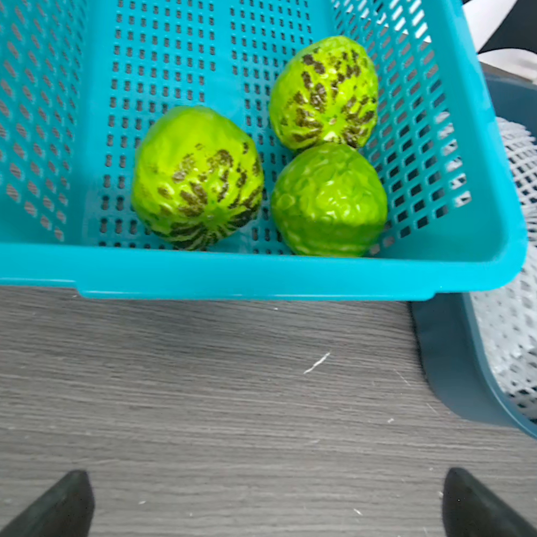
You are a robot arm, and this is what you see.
what's the side-to-side gap from the fingers to the teal perforated basket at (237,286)
Give it in inches.

0.3 inches to the left

How far must I push the gripper forward so the fingertips line up with the teal perforated basket?
1. 2.1 inches
2. 1.0 inches
3. 1.5 inches

1. 2.1 inches

